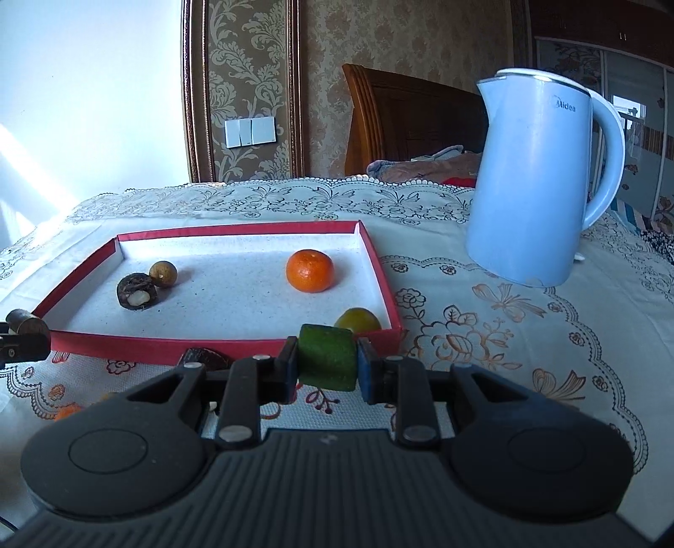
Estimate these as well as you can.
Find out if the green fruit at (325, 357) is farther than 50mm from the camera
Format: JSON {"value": true}
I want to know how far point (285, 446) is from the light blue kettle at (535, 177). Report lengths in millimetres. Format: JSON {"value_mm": 329}
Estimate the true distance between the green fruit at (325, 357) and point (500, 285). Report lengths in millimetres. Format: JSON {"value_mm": 249}
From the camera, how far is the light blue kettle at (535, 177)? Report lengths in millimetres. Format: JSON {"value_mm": 261}
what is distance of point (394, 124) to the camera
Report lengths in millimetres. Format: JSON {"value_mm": 1211}
